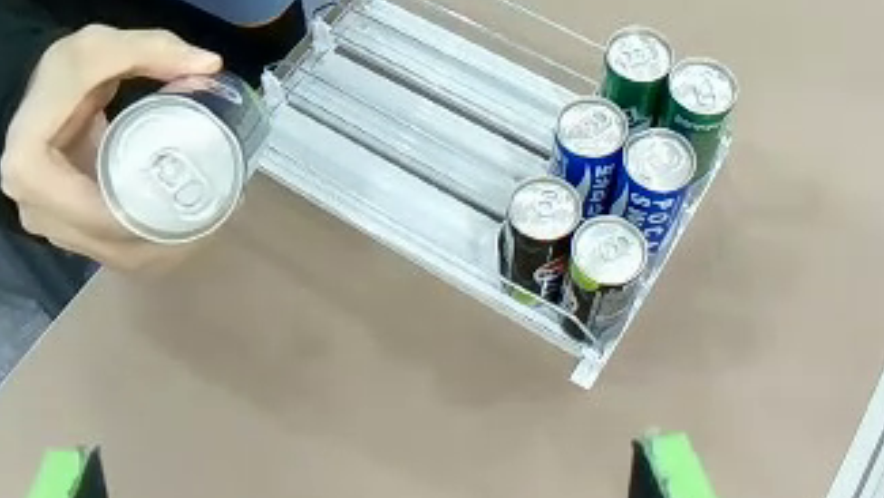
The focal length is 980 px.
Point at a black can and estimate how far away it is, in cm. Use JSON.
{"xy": [545, 213], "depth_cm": 66.2}
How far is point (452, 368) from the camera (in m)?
0.739
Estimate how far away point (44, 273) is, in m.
1.632
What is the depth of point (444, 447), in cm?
70.5
